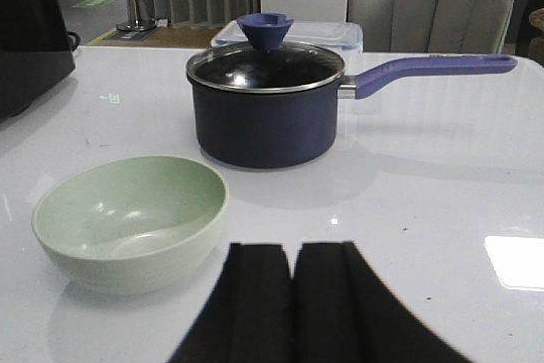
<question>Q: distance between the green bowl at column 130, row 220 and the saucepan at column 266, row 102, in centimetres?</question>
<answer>16.7 centimetres</answer>
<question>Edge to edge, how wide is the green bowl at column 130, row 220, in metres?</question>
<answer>0.129 metres</answer>
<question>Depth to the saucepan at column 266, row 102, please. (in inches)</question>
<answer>19.0 inches</answer>
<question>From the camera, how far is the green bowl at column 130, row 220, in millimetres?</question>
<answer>447 millimetres</answer>
